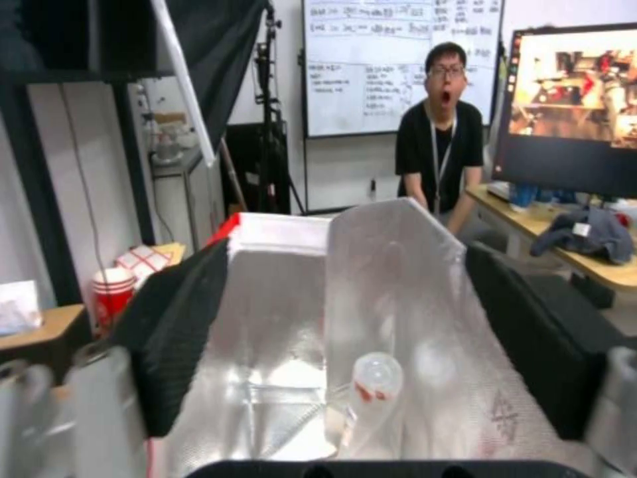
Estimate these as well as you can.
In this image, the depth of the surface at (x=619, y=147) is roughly 97 cm.
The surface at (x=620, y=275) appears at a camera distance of 84 cm.
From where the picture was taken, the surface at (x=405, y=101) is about 239 cm away.
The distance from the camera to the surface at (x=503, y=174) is 115 cm.
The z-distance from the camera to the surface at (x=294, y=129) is 245 cm.
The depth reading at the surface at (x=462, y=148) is 165 cm.
